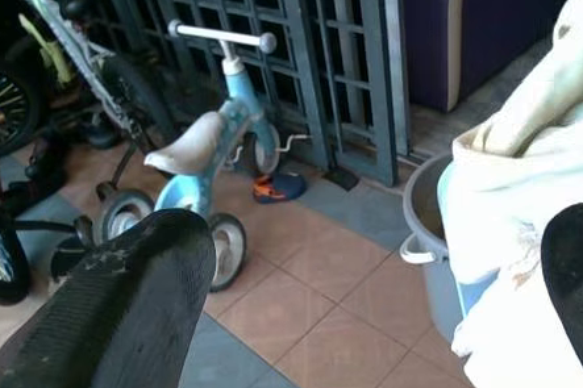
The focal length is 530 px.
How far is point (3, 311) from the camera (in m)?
1.214
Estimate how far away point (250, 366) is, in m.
1.006
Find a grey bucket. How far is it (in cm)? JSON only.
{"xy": [424, 247], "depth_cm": 83.9}
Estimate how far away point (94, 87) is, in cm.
151.5
